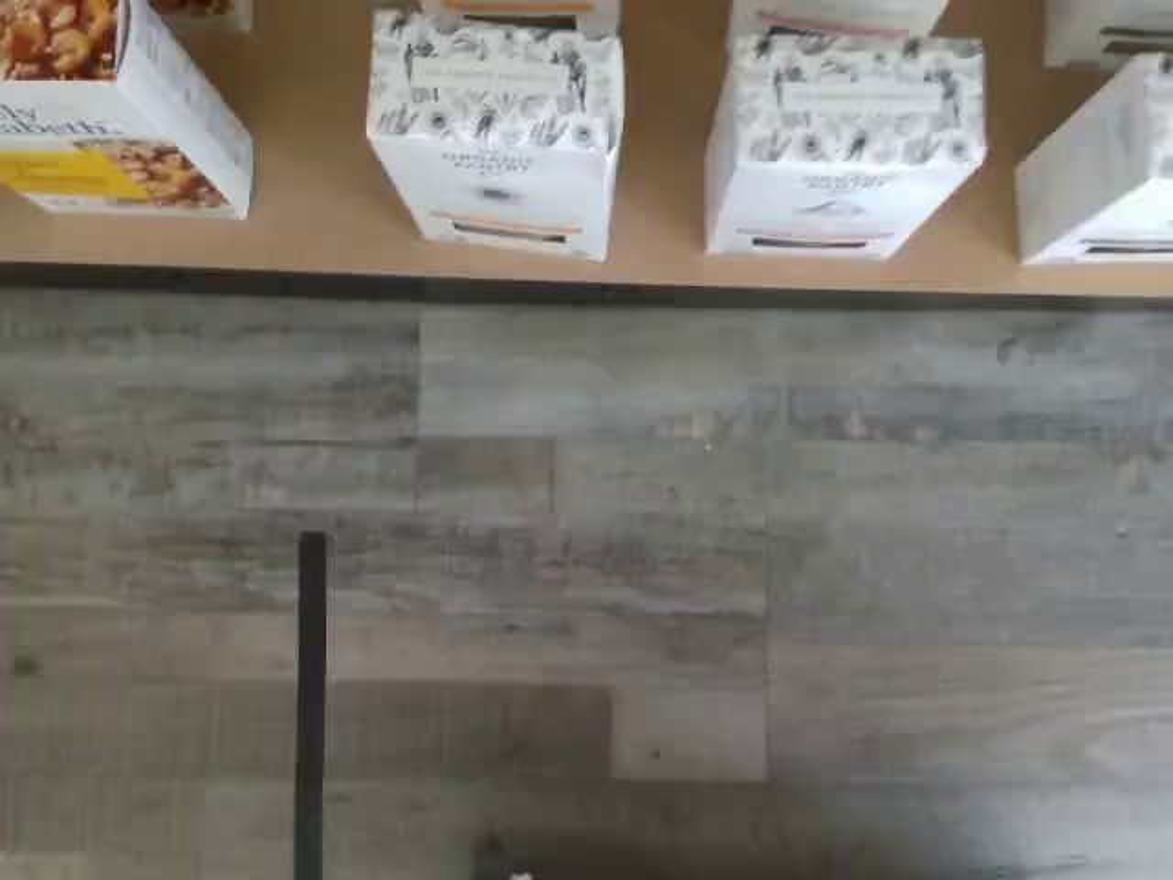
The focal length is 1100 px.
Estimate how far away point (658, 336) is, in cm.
79.0
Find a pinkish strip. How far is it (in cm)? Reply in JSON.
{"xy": [847, 237], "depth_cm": 66.3}
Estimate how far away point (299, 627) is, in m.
0.769
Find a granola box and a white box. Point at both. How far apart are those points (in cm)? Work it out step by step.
Granola box: at (120, 112), depth ≈ 55.7 cm
White box: at (497, 129), depth ≈ 54.1 cm
Gap across the image ≈ 19.0 cm
Depth gap = 55.7 − 54.1 = 1.6 cm
Straight-line distance = √(gap across the image² + depth gap²) = √(19.0² + 1.6²) = 19.1 cm
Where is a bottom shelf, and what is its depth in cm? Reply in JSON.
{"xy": [328, 211], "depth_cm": 72.3}
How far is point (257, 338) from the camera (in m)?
0.790
